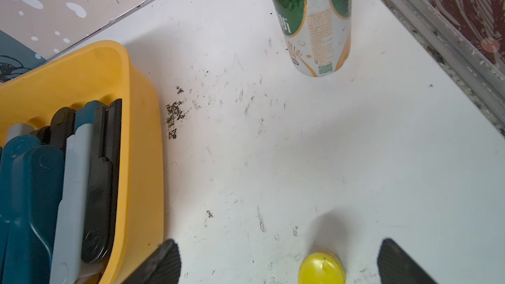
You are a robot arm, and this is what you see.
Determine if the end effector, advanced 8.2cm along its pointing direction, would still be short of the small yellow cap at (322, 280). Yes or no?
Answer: no
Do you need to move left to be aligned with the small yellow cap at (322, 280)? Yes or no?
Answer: no
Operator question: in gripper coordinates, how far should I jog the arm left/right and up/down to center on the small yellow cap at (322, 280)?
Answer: 2.9cm right; 8.1cm down
